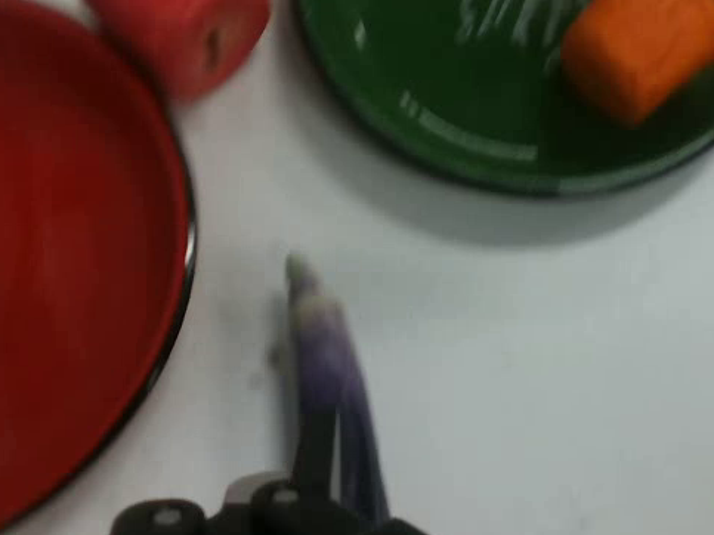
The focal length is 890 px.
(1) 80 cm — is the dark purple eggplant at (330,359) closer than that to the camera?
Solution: yes
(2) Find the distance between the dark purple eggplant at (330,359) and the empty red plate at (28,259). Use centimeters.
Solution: about 14.7 cm
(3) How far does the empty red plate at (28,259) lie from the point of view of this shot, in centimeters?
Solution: about 39.9 cm
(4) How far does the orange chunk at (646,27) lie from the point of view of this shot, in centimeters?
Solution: about 36.2 cm
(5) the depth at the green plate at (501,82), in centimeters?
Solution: about 42.0 cm
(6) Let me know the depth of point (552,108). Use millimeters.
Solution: about 415 mm
